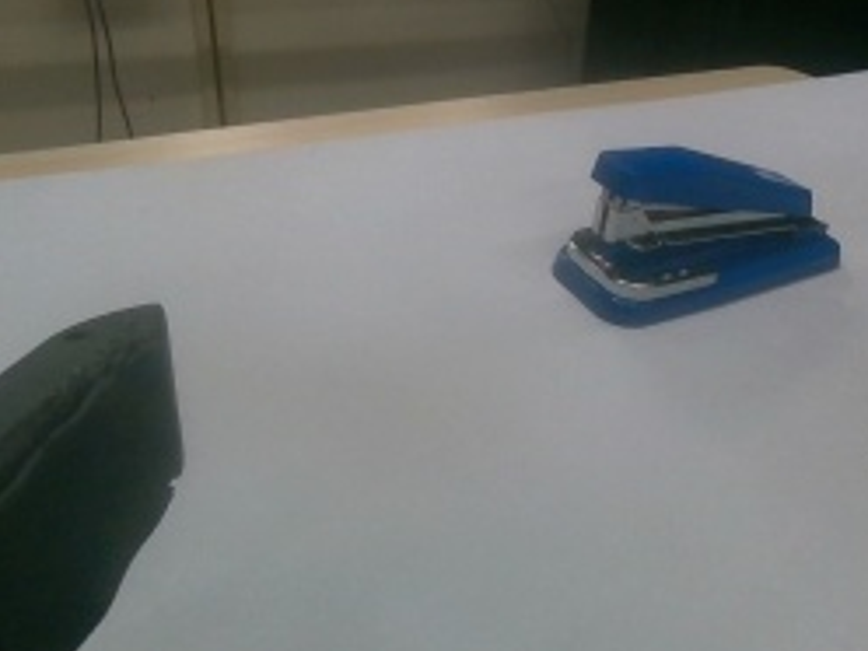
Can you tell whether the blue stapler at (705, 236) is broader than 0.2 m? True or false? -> False.
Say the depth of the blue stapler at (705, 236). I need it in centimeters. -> 32.1
